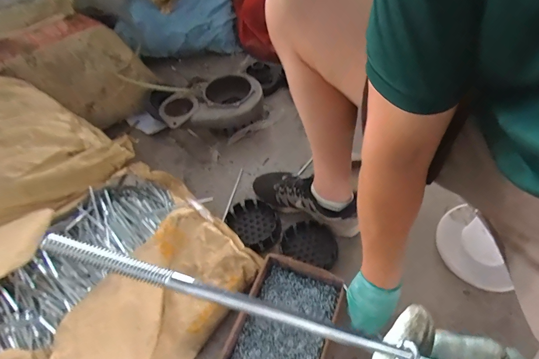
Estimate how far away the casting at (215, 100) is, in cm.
89.6
